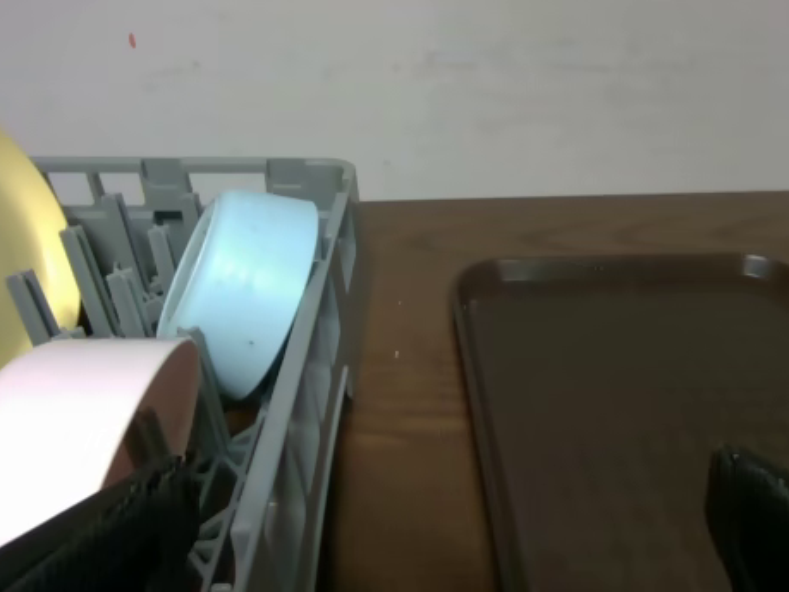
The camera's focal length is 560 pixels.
Is the white bowl near (x=244, y=265) leftward or rightward of the gripper?
Answer: left
From the fingertips, how far forward (along the gripper axis) is the white bowl near (x=244, y=265)?
Answer: 173 mm
